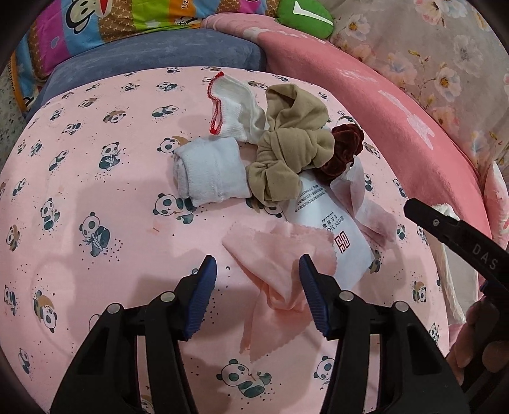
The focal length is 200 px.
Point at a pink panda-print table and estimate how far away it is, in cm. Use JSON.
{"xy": [95, 178], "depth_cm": 13.2}
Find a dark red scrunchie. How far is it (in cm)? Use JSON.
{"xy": [342, 150], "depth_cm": 15.1}
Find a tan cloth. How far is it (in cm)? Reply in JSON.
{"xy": [286, 150], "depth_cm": 13.5}
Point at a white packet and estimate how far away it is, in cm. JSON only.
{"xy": [352, 262], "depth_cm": 15.3}
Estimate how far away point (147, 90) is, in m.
0.21
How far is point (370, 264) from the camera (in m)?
0.16
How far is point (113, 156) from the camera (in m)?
0.15
